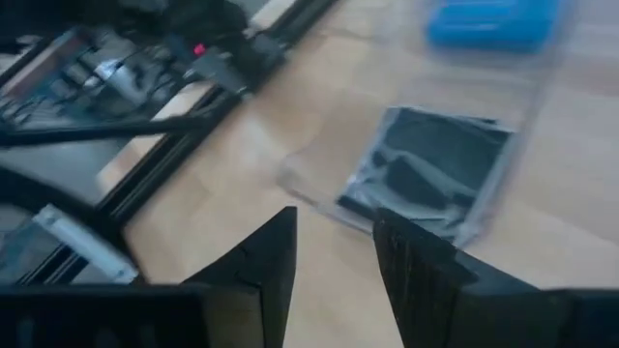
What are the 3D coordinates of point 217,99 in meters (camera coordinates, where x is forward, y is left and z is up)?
(0.548, 0.161, 0.134)

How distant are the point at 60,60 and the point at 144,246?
1.393 m

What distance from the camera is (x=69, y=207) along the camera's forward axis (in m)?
0.441

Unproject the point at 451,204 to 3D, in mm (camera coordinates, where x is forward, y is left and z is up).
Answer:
(307, -140, -29)

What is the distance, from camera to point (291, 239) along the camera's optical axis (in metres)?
0.087

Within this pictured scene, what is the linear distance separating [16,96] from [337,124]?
161.8 centimetres

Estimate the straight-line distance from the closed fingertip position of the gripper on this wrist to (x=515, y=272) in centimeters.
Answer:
23.1

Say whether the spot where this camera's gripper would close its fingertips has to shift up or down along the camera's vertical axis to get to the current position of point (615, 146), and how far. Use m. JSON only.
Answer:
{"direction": "up", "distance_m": 0.044}

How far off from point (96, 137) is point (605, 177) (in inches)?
22.36

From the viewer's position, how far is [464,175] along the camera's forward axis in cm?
31.5

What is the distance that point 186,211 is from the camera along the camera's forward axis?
47.0cm

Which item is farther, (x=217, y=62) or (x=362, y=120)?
(x=217, y=62)

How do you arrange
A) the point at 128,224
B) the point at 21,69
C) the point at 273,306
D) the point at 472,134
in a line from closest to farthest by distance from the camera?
1. the point at 273,306
2. the point at 472,134
3. the point at 128,224
4. the point at 21,69

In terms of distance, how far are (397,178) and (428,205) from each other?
46mm

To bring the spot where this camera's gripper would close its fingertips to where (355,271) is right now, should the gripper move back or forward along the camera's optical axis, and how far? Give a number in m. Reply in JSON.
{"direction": "forward", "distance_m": 0.208}

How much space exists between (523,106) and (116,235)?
587 millimetres

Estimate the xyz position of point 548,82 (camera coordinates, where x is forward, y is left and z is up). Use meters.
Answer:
(0.333, -0.259, 0.100)

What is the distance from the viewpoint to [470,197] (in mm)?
303

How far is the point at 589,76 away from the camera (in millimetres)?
318

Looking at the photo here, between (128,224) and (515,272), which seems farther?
(128,224)

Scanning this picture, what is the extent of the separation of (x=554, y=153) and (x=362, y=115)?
21.4 centimetres

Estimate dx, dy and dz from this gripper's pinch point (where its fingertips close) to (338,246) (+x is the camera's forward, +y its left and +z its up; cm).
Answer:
(23.0, -2.1, -5.9)

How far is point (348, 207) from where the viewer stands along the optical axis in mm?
355

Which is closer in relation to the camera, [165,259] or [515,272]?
[515,272]

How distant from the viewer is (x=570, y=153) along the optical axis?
0.289m

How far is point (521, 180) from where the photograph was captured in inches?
11.61

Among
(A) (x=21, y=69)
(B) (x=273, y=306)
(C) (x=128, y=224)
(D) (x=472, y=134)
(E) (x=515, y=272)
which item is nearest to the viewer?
(B) (x=273, y=306)
